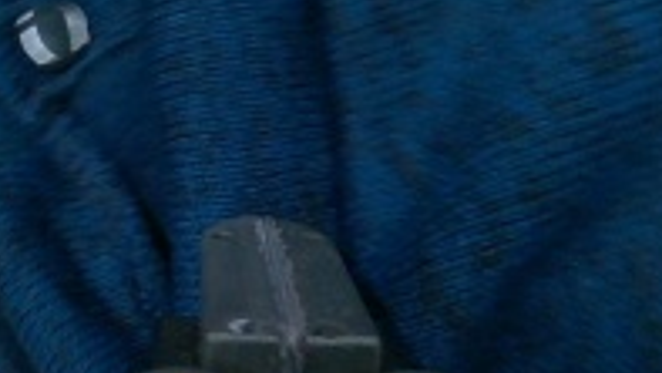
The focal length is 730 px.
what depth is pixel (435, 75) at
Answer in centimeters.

11.8 centimeters.

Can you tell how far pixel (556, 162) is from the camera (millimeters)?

It's 111 millimeters away.

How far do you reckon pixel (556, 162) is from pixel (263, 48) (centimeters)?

Somewhere around 4.8 centimeters.

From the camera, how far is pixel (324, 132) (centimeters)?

11.4 centimeters, roughly.

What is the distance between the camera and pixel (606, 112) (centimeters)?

11.7 centimeters or so.

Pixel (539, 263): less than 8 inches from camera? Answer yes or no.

Yes.

